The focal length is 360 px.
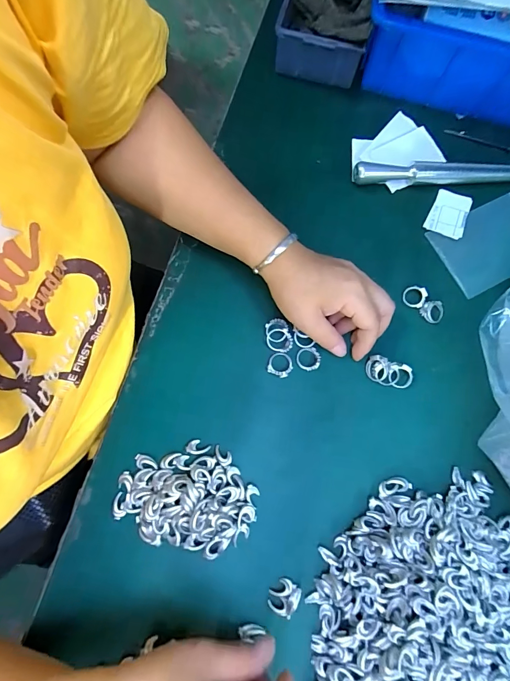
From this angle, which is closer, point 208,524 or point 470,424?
point 208,524

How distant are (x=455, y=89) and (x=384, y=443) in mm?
380

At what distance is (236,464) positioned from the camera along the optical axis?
0.322m

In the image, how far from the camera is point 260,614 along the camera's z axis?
30.0 cm

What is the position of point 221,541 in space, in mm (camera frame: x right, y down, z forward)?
(-26, 163, 306)

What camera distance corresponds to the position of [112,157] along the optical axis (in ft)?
0.925

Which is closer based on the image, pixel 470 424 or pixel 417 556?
pixel 417 556

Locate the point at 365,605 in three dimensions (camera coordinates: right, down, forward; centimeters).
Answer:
(8.8, 20.7, 29.4)

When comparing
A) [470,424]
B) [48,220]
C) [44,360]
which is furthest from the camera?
[470,424]

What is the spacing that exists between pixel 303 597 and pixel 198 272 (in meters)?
0.298

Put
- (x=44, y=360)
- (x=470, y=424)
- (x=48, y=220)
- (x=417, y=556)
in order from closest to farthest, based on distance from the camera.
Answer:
(x=48, y=220), (x=44, y=360), (x=417, y=556), (x=470, y=424)

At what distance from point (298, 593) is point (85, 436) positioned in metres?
0.219

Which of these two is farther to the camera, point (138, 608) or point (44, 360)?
point (138, 608)

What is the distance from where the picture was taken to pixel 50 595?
30.2 centimetres

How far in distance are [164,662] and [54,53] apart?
13.89 inches

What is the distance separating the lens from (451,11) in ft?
0.996

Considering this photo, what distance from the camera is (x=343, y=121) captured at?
0.391 m

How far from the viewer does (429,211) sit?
0.372 m

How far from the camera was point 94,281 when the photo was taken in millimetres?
230

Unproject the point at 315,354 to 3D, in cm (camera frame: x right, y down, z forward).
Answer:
(5.8, 1.2, 34.3)

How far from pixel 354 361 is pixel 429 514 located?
0.139 m

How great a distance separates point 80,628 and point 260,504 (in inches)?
6.52

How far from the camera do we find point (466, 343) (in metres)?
0.344
